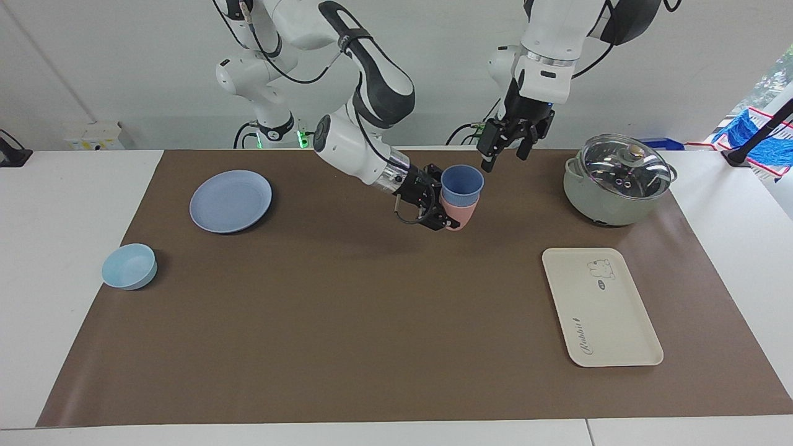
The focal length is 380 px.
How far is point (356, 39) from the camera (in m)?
0.673
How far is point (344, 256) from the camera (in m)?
1.012
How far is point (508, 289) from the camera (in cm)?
96.5
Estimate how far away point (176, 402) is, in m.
0.797
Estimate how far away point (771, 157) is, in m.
2.156
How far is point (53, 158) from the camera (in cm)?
119.0
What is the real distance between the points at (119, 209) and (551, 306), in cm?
120.2
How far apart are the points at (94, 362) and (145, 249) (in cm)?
27.3
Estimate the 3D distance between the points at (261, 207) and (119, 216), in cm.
39.4
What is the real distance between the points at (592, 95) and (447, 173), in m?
1.467
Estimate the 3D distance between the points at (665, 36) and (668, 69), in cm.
18.7
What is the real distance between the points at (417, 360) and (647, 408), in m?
0.495
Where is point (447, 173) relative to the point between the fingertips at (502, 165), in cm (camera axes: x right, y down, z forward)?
-9.3, 0.7, 7.2
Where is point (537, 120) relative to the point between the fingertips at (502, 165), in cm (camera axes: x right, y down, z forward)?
2.5, -5.4, -10.9
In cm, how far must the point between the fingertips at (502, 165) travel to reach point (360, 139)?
26.9
